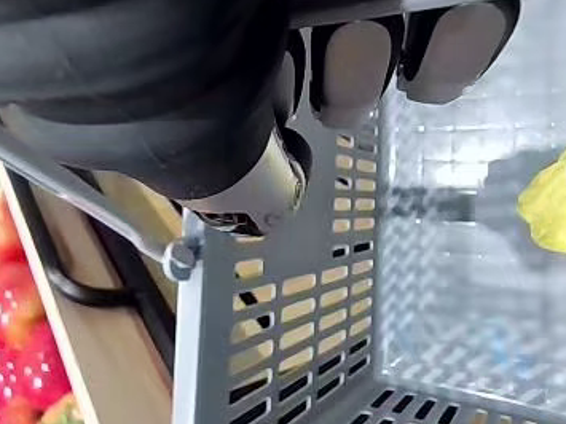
Between the spot at pixel (217,351) and the spot at pixel (37,391), the one lying at greater depth is the spot at pixel (37,391).
Between the spot at pixel (203,244) and the spot at pixel (82,134), the one lying at greater depth is the spot at pixel (203,244).
Between the spot at pixel (353,361) and the spot at pixel (278,306), the one lying at greater depth is the spot at pixel (353,361).
